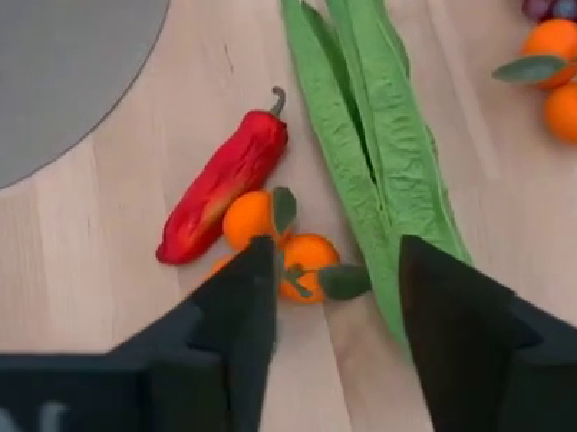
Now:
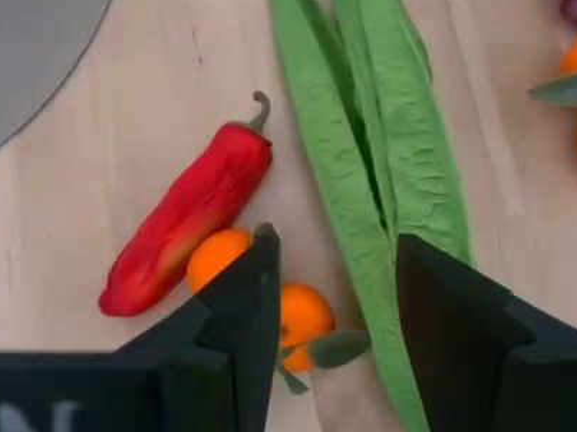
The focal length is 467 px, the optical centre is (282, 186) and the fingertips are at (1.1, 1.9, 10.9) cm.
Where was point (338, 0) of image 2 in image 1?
[334, 13]
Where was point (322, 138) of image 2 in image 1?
[325, 118]
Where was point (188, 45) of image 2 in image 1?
[222, 57]
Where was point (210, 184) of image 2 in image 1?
[239, 156]
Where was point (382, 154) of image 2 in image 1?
[370, 124]
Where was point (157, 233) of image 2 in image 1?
[199, 195]
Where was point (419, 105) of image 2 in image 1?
[395, 85]
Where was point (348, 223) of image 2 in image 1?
[347, 181]
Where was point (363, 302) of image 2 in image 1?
[361, 241]
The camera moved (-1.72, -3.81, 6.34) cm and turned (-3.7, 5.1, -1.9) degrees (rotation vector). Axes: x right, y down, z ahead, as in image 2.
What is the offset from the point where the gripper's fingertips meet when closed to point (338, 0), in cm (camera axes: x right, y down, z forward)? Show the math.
In image 1: (334, 13)
Lens distortion: small
With the camera's turn undone = (334, 13) rotated by (3.7, -5.1, 1.9) degrees = (299, -20)
Parallax in x = 299 - 338 = -39 px
Pixels from centre = 299 - 282 = 17 px
Depth = (focal length · move right - pixels from centre · move ahead) / parallax = (467 · (-1.72) - 17 · 6.34) / (-39) = (-803.24 - 107.78) / (-39) = -911.02 / (-39) = 23.4 cm
Right of the camera = (x - centre x) · depth / focal length = (338 - 282) · 23.4 / 467 = 2.8 cm
Down from the camera = (y - centre y) · depth / focal length = (0 - 186) · 23.4 / 467 = -9.3 cm
Offset = (right, down, depth) - fingertips = (2.8, -9.3, 23.4) - (1.1, 1.9, 10.9) = (1.7, -11.2, 12.5) cm
Between the fingers? no
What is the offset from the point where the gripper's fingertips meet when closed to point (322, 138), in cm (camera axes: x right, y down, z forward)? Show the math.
In image 1: (325, 118)
Lens distortion: small
With the camera's turn undone = (325, 118) rotated by (3.7, -5.1, 1.9) degrees = (286, 88)
Parallax in y = 88 - 138 = -50 px
Pixels from centre = 88 - 186 = -98 px
Depth = (focal length · move down - pixels from centre · move ahead) / parallax = (467 · (-3.81) - (-98) · 6.34) / (-50) = (-1779.27 - (-621.32)) / (-50) = -1157.95 / (-50) = 23.2 cm
Right of the camera = (x - centre x) · depth / focal length = (322 - 282) · 23.2 / 467 = 2.0 cm
Down from the camera = (y - centre y) · depth / focal length = (138 - 186) · 23.2 / 467 = -2.4 cm
Offset = (right, down, depth) - fingertips = (2.0, -2.4, 23.2) - (1.1, 1.9, 10.9) = (0.9, -4.3, 12.3) cm
Between the fingers? no
